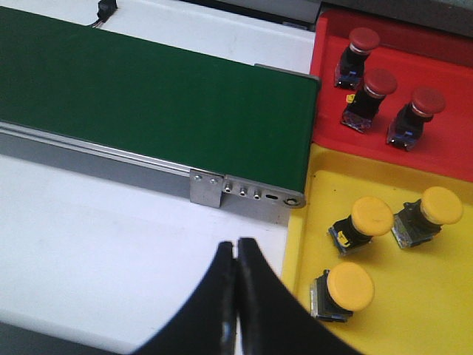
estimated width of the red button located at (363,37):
3.6 centimeters
